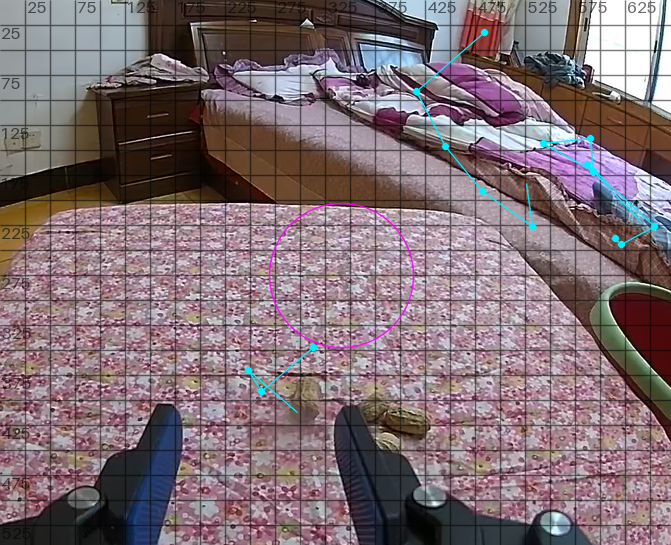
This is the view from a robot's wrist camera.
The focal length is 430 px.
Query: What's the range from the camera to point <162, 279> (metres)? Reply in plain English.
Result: The camera's distance to point <162, 279> comes out to 0.36 m.
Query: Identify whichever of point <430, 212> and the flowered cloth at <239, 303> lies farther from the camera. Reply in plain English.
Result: Of the pair point <430, 212> and the flowered cloth at <239, 303>, the one farther out is point <430, 212>.
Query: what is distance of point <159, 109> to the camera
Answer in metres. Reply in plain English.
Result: In camera coordinates, point <159, 109> has a depth of 1.64 m.
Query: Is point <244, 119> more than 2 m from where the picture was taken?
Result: no
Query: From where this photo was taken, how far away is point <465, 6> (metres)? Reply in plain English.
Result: From the lens, point <465, 6> is about 3.02 m away.
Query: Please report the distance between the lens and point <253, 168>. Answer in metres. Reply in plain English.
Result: From the look of it, point <253, 168> is 1.55 m from the camera.
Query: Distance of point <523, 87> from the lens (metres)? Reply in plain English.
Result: The distance from the camera to point <523, 87> is 1.76 m.
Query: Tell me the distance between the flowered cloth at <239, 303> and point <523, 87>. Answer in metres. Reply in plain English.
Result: The real-world distance between the flowered cloth at <239, 303> and point <523, 87> is approximately 1.94 m.
